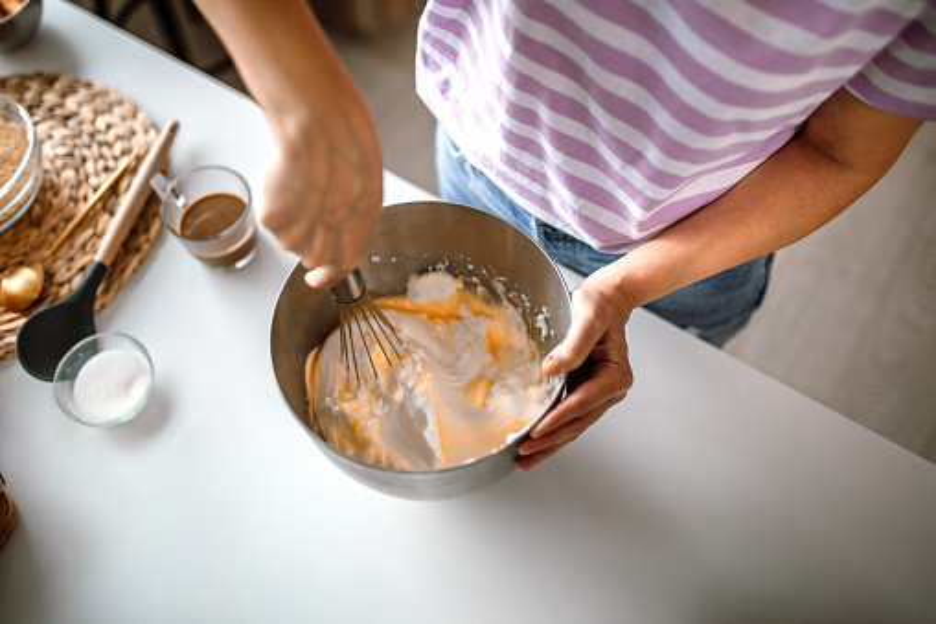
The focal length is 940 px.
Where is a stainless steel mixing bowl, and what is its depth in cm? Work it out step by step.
Pixel: (388, 277)
Endpoints: (319, 446), (502, 221)
Apparent span = √((502 − 319)² + (446 − 221)²) = 290 px
Actual span ≈ 22.6 cm
Depth = focal length × actual span ÷ apparent span = 940 × 22.6 ÷ 290 = 73.3 cm
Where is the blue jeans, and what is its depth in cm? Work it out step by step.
Pixel: (679, 306)
Endpoints: (436, 173), (749, 317)
Apparent span = √((749 − 436)² + (317 − 173)²) = 345 px
Actual span ≈ 32.0 cm
Depth = focal length × actual span ÷ apparent span = 940 × 32.0 ÷ 345 = 87.2 cm
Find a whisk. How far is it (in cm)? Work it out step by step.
Pixel: (365, 330)
Endpoints: (346, 277), (377, 378)
Apparent span = √((377 − 346)² + (378 − 277)²) = 106 px
Actual span ≈ 8.4 cm
Depth = focal length × actual span ÷ apparent span = 940 × 8.4 ÷ 106 = 74.5 cm
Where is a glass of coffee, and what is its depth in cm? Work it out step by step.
Pixel: (210, 214)
Endpoints: (160, 173), (249, 260)
Apparent span = √((249 − 160)² + (260 − 173)²) = 124 px
Actual span ≈ 11.0 cm
Depth = focal length × actual span ÷ apparent span = 940 × 11.0 ÷ 124 = 83.4 cm
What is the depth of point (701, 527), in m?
0.73
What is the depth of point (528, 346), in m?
0.77
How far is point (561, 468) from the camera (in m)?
0.76
